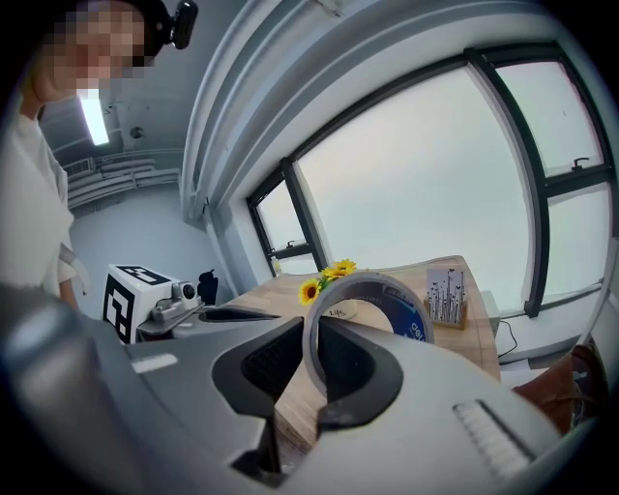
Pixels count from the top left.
Question: What distance separates the spot at pixel 415,182 from the camera in metres? Number only.
Answer: 0.73

Question: I need to know: is the spot at pixel 421,187 over 0.4 metres from the camera?
Answer: yes

Question: Quick one: depth of the spot at pixel 339,255 in metres? Number only.
Answer: 1.28

Question: Estimate the true distance between the spot at pixel 421,187 and the spot at pixel 339,255. Measure in metres. Number only.
Answer: 0.82

Question: How far away does the spot at pixel 238,201 sit from the point where this was shot in metres? Number only.
Answer: 1.88

